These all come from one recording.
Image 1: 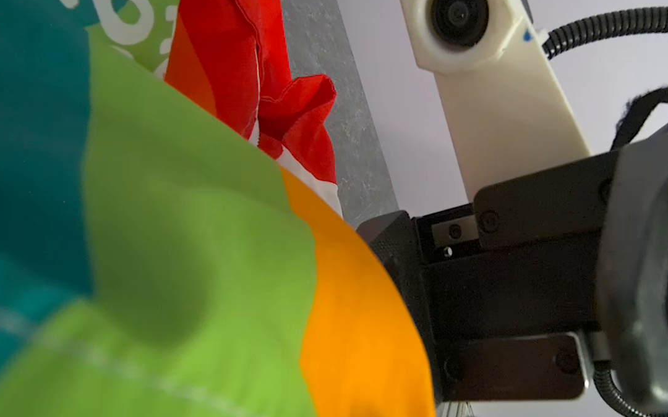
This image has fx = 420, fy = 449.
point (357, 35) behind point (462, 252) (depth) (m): 0.55
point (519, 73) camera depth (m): 0.11
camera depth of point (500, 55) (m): 0.11
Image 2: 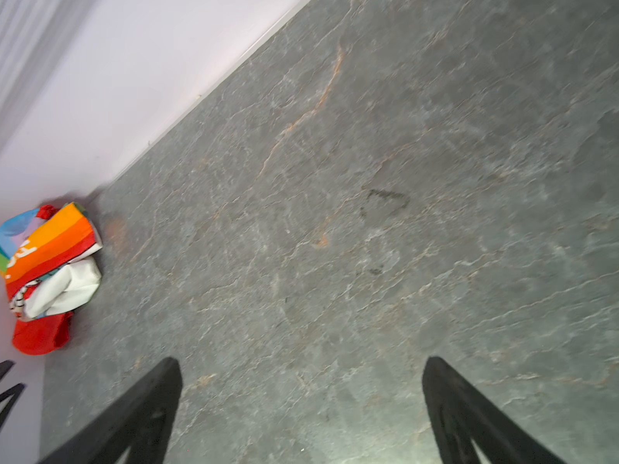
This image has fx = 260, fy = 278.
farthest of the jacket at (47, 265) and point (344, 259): jacket at (47, 265)
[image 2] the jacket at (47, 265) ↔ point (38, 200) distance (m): 0.19
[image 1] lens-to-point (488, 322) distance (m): 0.11
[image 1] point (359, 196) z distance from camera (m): 0.52
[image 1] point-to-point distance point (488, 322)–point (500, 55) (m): 0.07
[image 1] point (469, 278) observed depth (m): 0.12
